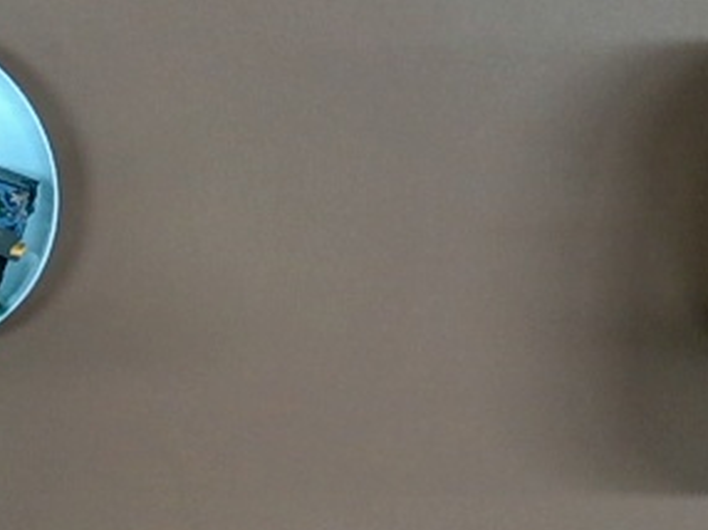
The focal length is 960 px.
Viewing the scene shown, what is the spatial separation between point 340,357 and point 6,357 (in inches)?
7.52

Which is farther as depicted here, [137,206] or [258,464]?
[258,464]

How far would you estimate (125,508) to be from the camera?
0.56m

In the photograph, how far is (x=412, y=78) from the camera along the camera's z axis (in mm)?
508

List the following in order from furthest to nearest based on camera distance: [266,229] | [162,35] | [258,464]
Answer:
[258,464] → [266,229] → [162,35]

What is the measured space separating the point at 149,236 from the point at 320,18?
149 millimetres

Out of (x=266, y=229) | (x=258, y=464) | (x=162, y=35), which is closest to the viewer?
(x=162, y=35)

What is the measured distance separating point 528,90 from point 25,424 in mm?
338

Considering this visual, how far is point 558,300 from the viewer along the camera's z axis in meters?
0.55

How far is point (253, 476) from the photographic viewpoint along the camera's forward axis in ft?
1.84

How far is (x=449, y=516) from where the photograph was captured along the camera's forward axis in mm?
577

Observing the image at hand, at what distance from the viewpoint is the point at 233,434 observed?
55.4 cm

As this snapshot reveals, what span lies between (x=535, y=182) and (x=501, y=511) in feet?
0.64

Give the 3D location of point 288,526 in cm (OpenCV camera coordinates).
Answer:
(-4.0, 15.4, 57.2)

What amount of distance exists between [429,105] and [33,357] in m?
0.26

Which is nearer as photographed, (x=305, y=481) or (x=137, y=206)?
(x=137, y=206)

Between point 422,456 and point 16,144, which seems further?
point 422,456

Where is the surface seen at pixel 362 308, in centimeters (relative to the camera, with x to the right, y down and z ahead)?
(0.3, 2.4, 54.0)

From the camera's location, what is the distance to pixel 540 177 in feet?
1.73

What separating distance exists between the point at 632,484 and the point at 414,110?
9.84 inches

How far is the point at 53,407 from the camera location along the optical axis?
0.54 meters

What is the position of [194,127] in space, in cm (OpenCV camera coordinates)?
(-8.6, -7.4, 50.6)

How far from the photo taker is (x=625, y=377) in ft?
1.84
